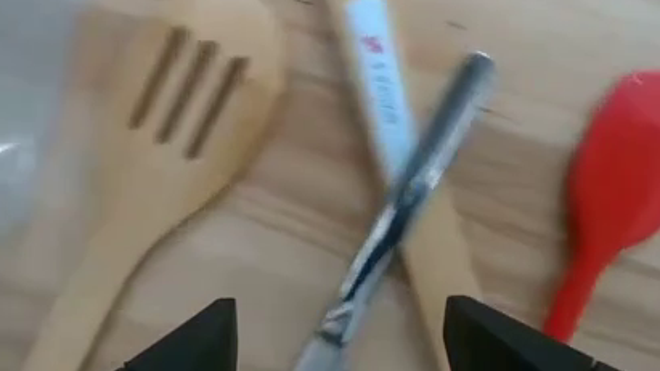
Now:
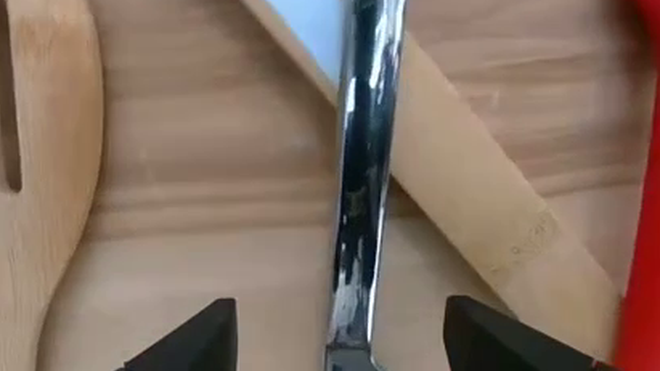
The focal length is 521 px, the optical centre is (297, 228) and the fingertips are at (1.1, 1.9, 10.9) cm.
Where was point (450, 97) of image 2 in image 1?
[452, 218]
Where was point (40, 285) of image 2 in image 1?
[175, 217]
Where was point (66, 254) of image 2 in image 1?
[195, 207]
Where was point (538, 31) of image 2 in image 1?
[518, 207]
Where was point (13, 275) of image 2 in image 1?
[161, 204]
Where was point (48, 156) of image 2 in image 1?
[220, 150]
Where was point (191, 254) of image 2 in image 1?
[263, 240]
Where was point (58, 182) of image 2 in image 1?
[215, 166]
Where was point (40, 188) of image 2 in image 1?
[204, 165]
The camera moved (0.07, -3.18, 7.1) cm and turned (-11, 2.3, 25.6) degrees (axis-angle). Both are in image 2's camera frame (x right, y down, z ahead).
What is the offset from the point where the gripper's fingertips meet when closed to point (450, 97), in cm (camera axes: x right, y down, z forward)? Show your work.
Match in image 1: (452, 218)
Lens distortion: small
Without the rotation = (452, 218) rotated by (11, -2.3, -25.6) degrees = (393, 56)
Shift in x = 393 - 450 = -57 px
Pixels from centre = 393 - 297 = 96 px
Depth = (focal length * move right - pixels from centre * move ahead) / shift = (521 * 0.07 - 96 * 7.1) / (-57) = (36.47 - 681.6) / (-57) = -645.13 / (-57) = 11.3 cm
Right of the camera = (x - centre x) * depth / focal length = (450 - 297) * 11.3 / 521 = 3.3 cm
Down from the camera = (y - centre y) * depth / focal length = (97 - 228) * 11.3 / 521 = -2.8 cm
Offset = (right, down, depth) - fingertips = (3.3, -2.8, 11.3) - (1.1, 1.9, 10.9) = (2.2, -4.7, 0.4) cm
If I closed now, would that point be between the fingertips? no
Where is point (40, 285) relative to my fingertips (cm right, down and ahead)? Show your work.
Match in image 1: (175, 217)
Lens distortion: small
Without the rotation = (175, 217) rotated by (11, -2.3, -25.6) degrees = (137, 178)
Shift in y = 178 - 285 = -107 px
Pixels from centre = 178 - 228 = -50 px
Depth = (focal length * move down - pixels from centre * move ahead) / shift = (521 * (-3.18) - (-50) * 7.1) / (-107) = (-1656.78 - (-355)) / (-107) = -1301.78 / (-107) = 12.2 cm
Right of the camera = (x - centre x) * depth / focal length = (40 - 297) * 12.2 / 521 = -6.0 cm
Down from the camera = (y - centre y) * depth / focal length = (285 - 228) * 12.2 / 521 = 1.3 cm
Offset = (right, down, depth) - fingertips = (-6.0, 1.3, 12.2) - (1.1, 1.9, 10.9) = (-7.1, -0.6, 1.3) cm
If I closed now, would that point be between the fingertips? no
